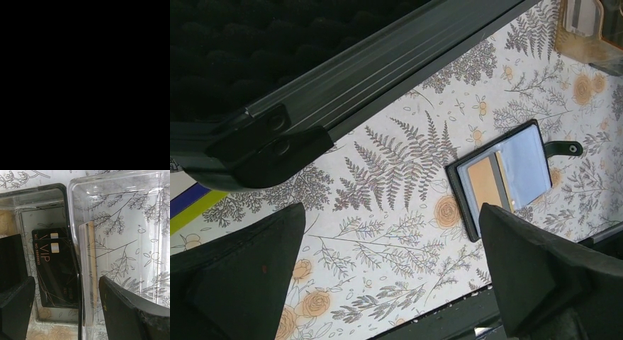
**Question:** How far is the black VIP card at (55, 265) displaced sideways from the gripper fingers?
**Answer:** 1.3cm to the left

**Question:** What is the depth gap between the gripper fingertips and the black VIP card at (55, 265), along the approach direction only?
**Answer:** 3.2cm

